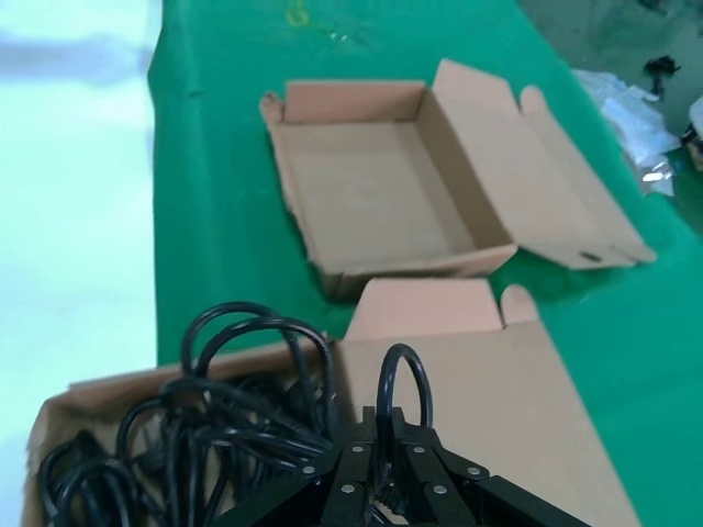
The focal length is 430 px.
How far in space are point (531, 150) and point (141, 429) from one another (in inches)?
21.07

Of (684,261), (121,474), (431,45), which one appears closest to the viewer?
(121,474)

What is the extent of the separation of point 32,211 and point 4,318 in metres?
0.108

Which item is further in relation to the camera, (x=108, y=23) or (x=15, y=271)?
(x=108, y=23)

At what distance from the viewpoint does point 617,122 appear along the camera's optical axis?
76.58 inches

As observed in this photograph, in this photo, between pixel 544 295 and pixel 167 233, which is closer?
pixel 167 233

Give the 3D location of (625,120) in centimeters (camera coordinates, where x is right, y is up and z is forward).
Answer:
(125.7, 67.6, 197.0)

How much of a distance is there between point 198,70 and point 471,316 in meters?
0.431

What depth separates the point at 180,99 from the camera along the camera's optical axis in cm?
49.0

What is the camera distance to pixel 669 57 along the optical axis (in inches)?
94.42

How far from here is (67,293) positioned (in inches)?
14.13

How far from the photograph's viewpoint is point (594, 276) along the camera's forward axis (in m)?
0.487

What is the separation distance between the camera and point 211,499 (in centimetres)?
28.8

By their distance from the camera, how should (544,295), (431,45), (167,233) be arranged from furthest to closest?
(431,45) > (544,295) > (167,233)

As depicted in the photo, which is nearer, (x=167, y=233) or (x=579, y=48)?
(x=167, y=233)

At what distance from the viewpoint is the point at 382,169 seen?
1.661ft

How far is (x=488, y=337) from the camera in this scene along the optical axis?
398 millimetres

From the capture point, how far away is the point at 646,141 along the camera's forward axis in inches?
75.93

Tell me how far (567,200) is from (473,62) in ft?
0.943

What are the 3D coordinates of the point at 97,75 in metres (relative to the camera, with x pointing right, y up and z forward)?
(-0.300, 0.223, 0.497)

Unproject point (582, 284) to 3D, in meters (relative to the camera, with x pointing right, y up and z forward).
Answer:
(0.255, -0.021, 0.477)

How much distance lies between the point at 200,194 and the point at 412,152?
0.845 ft

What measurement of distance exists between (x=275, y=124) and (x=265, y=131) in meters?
0.019
